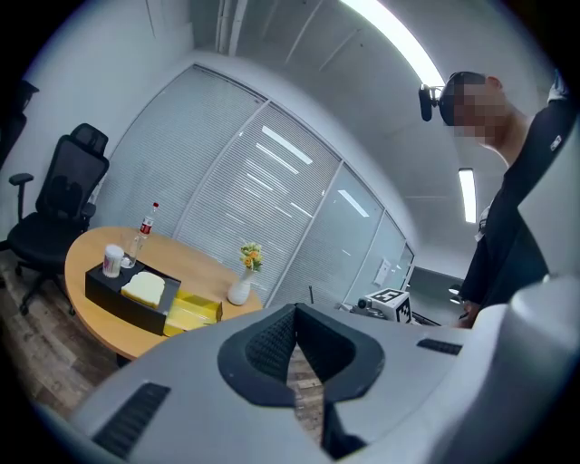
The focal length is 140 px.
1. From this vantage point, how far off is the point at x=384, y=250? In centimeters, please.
Roughly 205.0 centimeters.
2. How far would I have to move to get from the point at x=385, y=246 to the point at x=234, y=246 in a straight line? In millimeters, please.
Roughly 2288 millimeters.
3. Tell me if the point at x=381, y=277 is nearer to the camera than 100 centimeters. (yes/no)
No.
